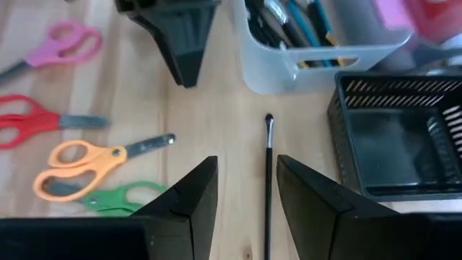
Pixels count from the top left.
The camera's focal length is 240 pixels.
1. whats the distance gripper tips -> the black tray @ (404, 141)
Measure in centimeters.
22.2 centimeters
2. How far should the fingers shift up or down, in the wrist frame, to be in line with the thin black brush @ (268, 170) (centimeters)?
6.1 centimeters down
3. How should I move, left or right, to get my gripper in line with the thin black brush @ (268, 170)?
right
4. how far do I still have to push forward to be even with the thin black brush @ (268, 170)
Measure in centimeters.
10.1 centimeters
